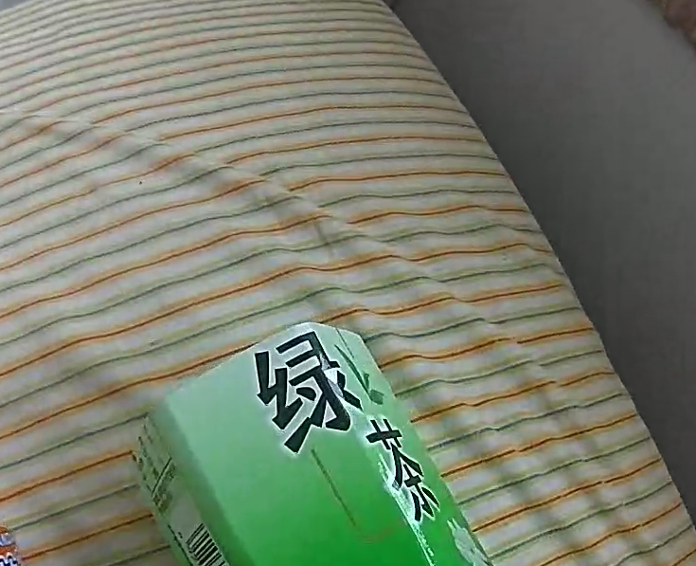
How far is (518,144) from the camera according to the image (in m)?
0.365

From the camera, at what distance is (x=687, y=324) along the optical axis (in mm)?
278

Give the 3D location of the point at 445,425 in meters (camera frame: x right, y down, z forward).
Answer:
(0.030, 0.044, 0.175)

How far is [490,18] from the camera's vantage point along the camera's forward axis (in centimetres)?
35.5

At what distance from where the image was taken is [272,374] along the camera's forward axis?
111 mm

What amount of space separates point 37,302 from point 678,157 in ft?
0.956

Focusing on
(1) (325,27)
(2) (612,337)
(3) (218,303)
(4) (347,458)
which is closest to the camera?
(4) (347,458)

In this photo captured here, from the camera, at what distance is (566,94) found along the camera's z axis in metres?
0.320

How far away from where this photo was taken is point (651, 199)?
285 millimetres

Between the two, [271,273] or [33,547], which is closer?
[33,547]

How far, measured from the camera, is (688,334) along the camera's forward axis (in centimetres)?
27.7

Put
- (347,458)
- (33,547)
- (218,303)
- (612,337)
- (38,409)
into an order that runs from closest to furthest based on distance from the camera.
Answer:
1. (347,458)
2. (33,547)
3. (38,409)
4. (218,303)
5. (612,337)

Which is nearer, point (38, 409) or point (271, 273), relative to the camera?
point (38, 409)

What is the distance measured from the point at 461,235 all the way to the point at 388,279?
0.122 feet

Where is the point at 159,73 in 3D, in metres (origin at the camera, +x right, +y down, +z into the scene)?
(-0.078, -0.092, 0.228)

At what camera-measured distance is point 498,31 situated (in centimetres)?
35.3

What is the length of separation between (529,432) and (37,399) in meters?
0.156

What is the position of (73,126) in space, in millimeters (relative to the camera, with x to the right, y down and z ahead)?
(-105, -66, 206)

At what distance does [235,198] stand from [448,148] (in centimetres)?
9.2

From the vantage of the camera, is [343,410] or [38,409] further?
[38,409]

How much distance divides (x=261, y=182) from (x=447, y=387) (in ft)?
0.316

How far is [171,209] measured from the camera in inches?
7.64

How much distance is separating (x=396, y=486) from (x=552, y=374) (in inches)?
4.39
